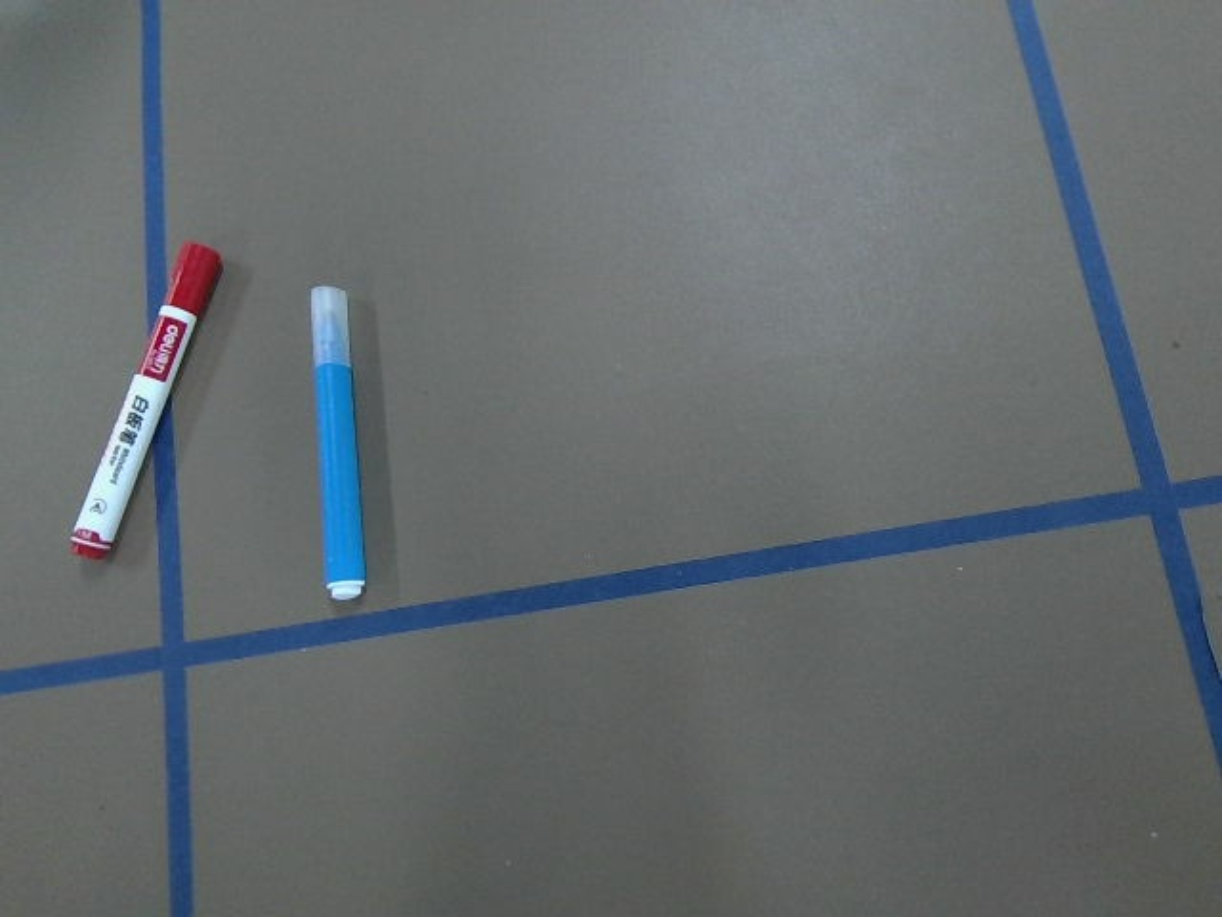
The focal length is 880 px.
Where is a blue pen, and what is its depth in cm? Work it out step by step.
Pixel: (329, 300)
Edge pixels: (330, 286), (346, 599)
Span in pixels = sqrt((346 - 330)^2 + (599 - 286)^2) = 313 px
Actual span: about 13.4 cm
Depth = focal length * actual span / span in pixels = 880 * 13.4 / 313 = 37.7 cm
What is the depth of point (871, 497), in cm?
34.1
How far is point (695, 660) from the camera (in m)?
0.338
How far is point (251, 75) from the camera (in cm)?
42.3
